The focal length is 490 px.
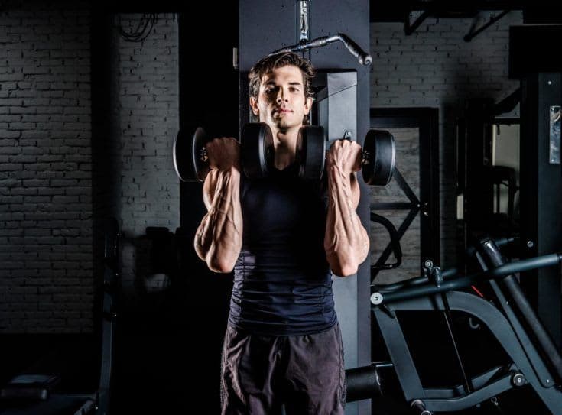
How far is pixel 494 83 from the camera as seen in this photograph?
5.40m

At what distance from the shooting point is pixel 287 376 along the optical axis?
1.43 meters

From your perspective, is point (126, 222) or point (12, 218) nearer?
point (12, 218)

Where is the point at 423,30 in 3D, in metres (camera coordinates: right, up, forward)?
(1.56, 1.94, 5.43)

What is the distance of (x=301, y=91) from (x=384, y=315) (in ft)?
4.51

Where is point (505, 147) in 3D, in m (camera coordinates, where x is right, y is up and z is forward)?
(2.36, 0.63, 5.19)

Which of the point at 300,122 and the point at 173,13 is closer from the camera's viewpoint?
the point at 300,122

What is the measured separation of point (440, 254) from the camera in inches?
215

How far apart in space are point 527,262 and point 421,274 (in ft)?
9.47

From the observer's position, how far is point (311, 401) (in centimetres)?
143

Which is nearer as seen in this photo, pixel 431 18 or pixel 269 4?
pixel 269 4

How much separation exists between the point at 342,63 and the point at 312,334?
3.94ft

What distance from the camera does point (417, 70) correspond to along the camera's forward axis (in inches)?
214

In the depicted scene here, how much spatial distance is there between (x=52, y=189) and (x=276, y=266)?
354 cm

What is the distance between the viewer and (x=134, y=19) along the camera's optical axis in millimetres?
5277

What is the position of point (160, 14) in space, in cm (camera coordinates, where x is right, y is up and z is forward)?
(-128, 205, 527)

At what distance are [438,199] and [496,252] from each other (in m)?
2.99

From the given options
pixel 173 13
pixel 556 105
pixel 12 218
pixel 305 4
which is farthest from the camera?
pixel 173 13

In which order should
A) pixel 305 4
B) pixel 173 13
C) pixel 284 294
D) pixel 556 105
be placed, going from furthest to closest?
pixel 173 13
pixel 556 105
pixel 305 4
pixel 284 294

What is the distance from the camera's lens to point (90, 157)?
14.3 feet

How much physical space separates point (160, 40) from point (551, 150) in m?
4.00

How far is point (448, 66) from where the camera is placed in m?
5.41

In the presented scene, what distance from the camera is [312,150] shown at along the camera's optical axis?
1.38 metres
